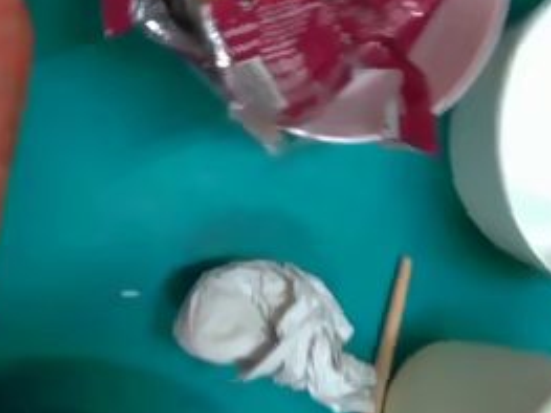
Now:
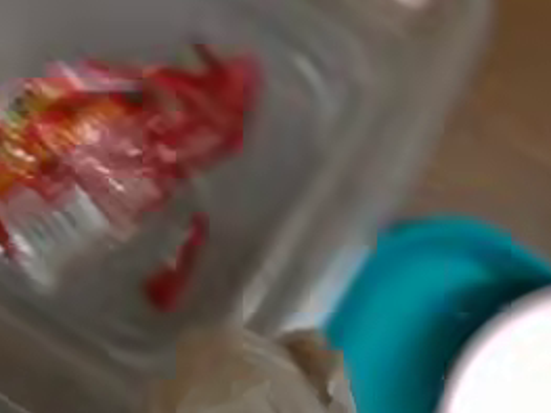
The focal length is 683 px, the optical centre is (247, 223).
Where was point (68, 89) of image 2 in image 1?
out of view
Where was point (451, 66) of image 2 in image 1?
out of view
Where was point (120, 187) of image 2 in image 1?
out of view
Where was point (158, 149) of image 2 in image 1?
out of view
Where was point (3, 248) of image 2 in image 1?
out of view
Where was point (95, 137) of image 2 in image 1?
out of view
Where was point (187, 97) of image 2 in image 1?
out of view
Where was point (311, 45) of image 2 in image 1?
out of view
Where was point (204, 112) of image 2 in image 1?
out of view
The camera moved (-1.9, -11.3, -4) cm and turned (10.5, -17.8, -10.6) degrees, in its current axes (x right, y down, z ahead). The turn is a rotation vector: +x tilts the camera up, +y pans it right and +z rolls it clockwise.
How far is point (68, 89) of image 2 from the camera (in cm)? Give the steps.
Match in image 1: out of view, so can't triangulate
Depth ≈ 27.0 cm
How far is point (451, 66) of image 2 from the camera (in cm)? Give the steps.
Match in image 1: out of view, so can't triangulate
Depth ≈ 29.2 cm
